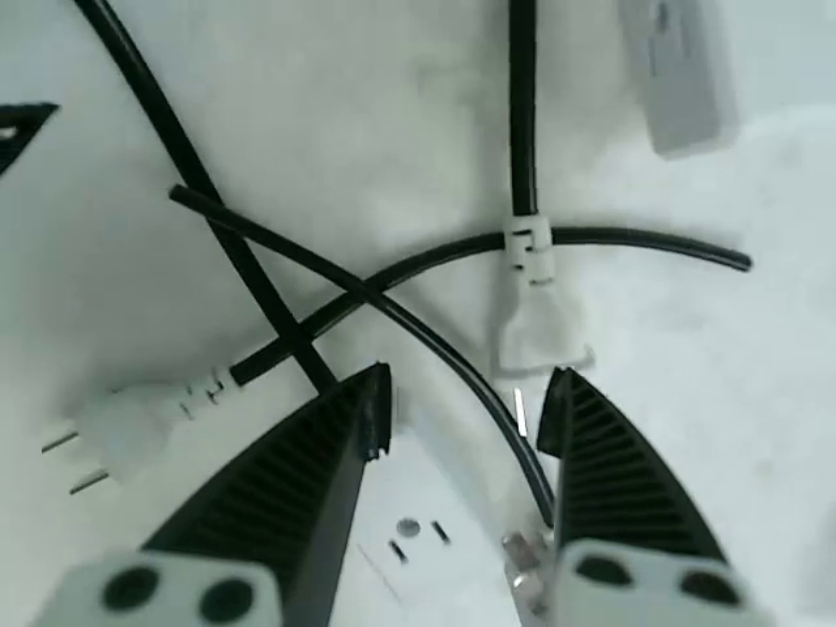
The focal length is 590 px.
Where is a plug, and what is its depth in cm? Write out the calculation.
Position in the image: (126, 425)
Edges: (117, 390), (162, 449)
Apparent size = sqrt((162 - 117)**2 + (449 - 390)**2) = 74 px
Physical size ~ 1.8 cm
Depth = focal length * physical size / apparent size = 590 * 1.8 / 74 = 14.4 cm
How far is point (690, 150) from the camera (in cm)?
10.9
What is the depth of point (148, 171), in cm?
12.8
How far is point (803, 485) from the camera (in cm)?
15.4
